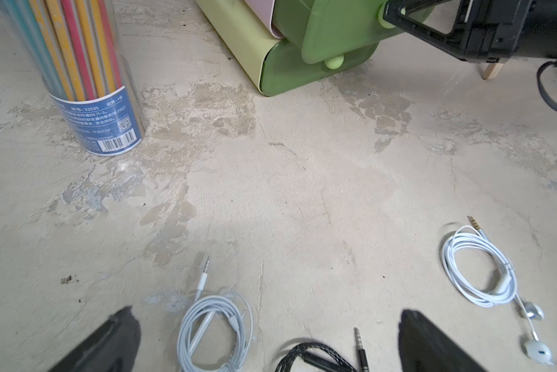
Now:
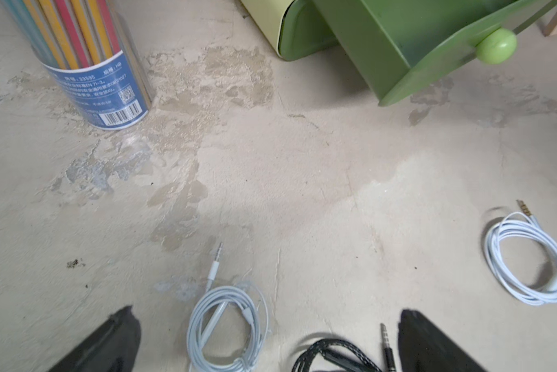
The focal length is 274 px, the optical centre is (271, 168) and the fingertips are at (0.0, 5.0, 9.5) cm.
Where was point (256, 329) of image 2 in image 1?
[242, 336]
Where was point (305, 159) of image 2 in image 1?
[284, 181]
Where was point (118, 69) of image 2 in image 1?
[119, 101]
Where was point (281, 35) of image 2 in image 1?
[262, 74]
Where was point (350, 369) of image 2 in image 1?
[327, 370]
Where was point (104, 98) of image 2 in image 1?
[103, 127]
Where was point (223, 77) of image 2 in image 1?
[210, 110]
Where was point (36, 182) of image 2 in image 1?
[33, 204]
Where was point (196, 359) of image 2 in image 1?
[186, 365]
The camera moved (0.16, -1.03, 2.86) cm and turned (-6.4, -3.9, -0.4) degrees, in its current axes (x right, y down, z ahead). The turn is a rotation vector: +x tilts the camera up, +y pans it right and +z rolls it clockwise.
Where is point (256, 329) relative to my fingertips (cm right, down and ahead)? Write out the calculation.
In image 1: (242, 336)
Lens distortion: small
Without the rotation = (242, 336) rotated by (6.4, 3.9, 0.4) degrees = (261, 296)
Parallax in y = 296 − 329 = -33 px
Pixels from centre = 296 − 168 = 128 px
Depth = (focal length × move down − pixels from centre × move ahead) / parallax = (274 × (-1.03) − 128 × 2.86) / (-33) = (-282.22 − 366.08) / (-33) = -648.3 / (-33) = 19.6 cm
Right of the camera ≈ -1.0 cm
Down from the camera ≈ 10.8 cm
Offset = (right, down, depth) − fingertips = (-1.0, 10.8, 19.6) − (0.0, 5.0, 9.5) = (-1.0, 5.8, 10.1) cm
Would closing now pinch that exact spot? no
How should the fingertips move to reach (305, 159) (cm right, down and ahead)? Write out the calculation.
In image 1: (284, 181)
Lens distortion: small
Without the rotation = (284, 181) rotated by (6.4, 3.9, 0.4) degrees = (303, 150)
Parallax in y = 150 − 159 = -9 px, too small to triangulate
Depth by eye ≈ 25.7 cm
Right of the camera = (x − centre x) × depth / focal length = (305 − 271) × 25.7 / 274 = 3.2 cm
Down from the camera = (y − centre y) × depth / focal length = (159 − 168) × 25.7 / 274 = -0.8 cm
Offset = (right, down, depth) − fingertips = (3.2, -0.8, 25.7) − (0.0, 5.0, 9.5) = (3.2, -5.8, 16.2) cm
Would closing now pinch that exact spot? no
